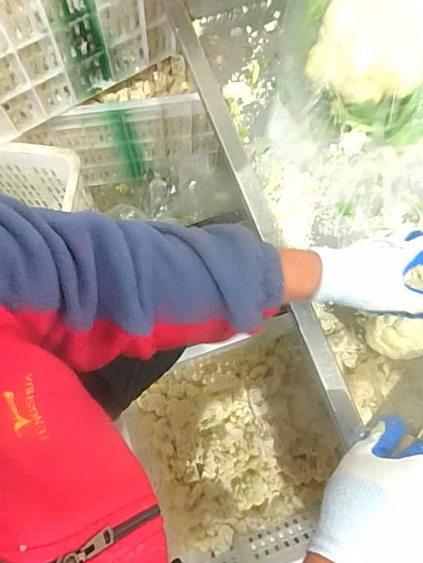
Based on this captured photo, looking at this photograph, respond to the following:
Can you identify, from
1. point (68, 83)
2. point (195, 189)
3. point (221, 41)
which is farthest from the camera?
point (195, 189)

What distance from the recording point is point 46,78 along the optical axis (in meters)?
0.71

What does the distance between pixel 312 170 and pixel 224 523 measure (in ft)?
2.02

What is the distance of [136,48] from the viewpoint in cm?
76.1

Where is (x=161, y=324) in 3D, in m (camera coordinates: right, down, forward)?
(-0.047, 0.041, 0.366)

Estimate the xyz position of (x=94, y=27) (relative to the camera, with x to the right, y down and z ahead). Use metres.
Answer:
(-0.196, -0.423, 0.678)

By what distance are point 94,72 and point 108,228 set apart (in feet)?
1.80

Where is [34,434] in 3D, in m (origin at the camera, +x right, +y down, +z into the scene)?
(-0.104, 0.090, 0.226)

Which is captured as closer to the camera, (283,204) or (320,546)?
(320,546)

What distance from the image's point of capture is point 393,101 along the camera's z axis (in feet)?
1.89

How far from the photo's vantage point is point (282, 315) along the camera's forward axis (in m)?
0.66

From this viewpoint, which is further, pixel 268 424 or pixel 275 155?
pixel 268 424

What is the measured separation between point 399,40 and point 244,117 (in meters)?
0.21

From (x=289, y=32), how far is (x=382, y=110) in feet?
0.63

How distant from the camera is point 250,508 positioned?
705mm

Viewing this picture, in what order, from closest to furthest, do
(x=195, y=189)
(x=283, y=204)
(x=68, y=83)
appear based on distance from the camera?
(x=283, y=204)
(x=68, y=83)
(x=195, y=189)

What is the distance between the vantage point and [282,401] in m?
0.76

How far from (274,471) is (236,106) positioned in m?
0.61

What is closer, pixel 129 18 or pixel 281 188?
pixel 281 188

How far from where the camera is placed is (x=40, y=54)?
661mm

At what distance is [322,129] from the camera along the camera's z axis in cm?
59.1

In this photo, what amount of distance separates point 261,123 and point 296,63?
106 mm

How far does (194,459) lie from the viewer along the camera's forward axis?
2.326ft
